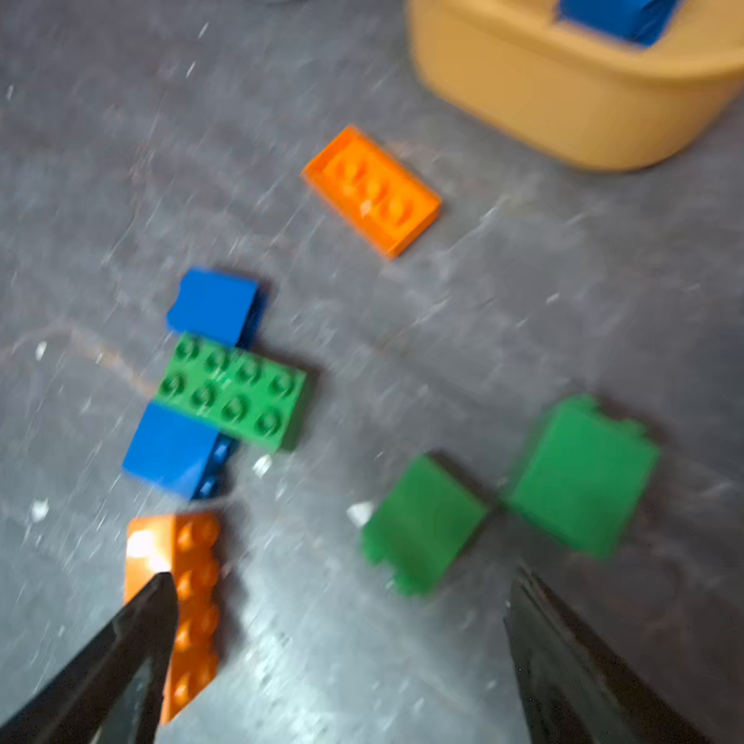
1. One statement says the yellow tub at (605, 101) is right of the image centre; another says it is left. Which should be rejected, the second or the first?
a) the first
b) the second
b)
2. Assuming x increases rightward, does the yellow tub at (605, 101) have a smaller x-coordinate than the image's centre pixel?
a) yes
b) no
b)
